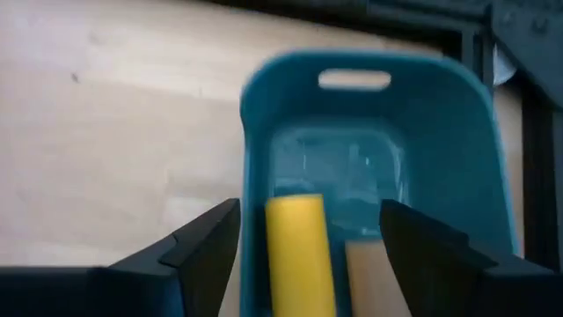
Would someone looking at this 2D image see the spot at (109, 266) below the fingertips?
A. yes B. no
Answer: A
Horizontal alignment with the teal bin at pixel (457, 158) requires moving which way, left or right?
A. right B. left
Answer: A
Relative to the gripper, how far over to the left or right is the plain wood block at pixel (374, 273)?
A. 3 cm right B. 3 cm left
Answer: A
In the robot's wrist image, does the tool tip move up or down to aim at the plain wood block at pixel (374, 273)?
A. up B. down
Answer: B
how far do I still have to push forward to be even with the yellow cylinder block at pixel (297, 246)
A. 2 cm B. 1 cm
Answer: B
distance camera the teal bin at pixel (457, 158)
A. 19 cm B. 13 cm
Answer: B
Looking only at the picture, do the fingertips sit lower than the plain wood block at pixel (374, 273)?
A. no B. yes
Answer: A
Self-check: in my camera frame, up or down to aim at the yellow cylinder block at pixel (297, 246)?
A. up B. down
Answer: B
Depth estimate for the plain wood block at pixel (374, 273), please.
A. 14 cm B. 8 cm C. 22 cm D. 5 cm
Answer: A
